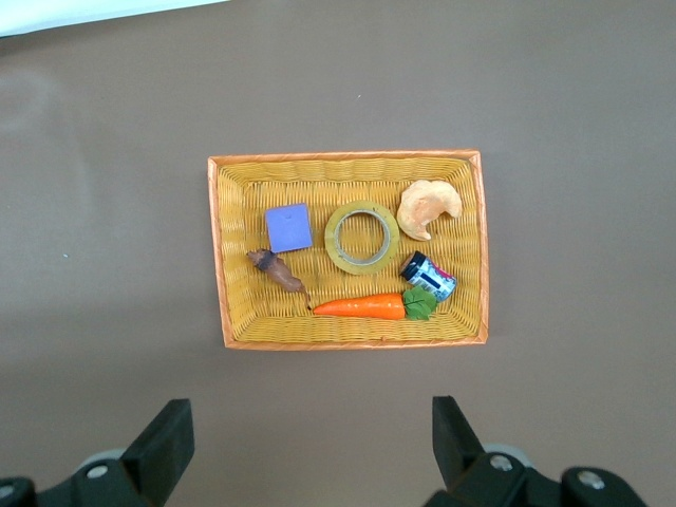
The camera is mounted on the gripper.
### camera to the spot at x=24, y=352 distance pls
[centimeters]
About 66.8 cm.

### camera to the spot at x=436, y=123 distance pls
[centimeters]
About 64.0 cm.

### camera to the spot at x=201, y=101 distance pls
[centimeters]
About 64.4 cm.

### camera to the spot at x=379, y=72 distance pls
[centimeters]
About 63.7 cm.

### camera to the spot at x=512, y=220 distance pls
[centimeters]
About 64.7 cm.

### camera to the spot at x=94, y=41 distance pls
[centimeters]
About 64.1 cm.

